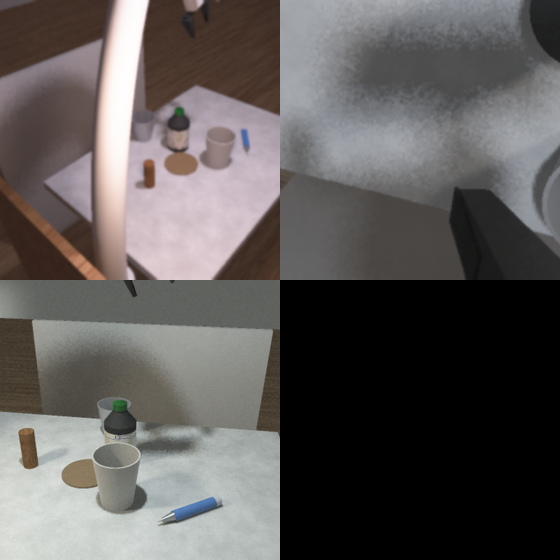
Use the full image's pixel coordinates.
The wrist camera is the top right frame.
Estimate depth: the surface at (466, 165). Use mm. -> 530
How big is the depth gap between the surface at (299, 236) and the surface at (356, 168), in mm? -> 472
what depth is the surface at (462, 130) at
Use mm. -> 519
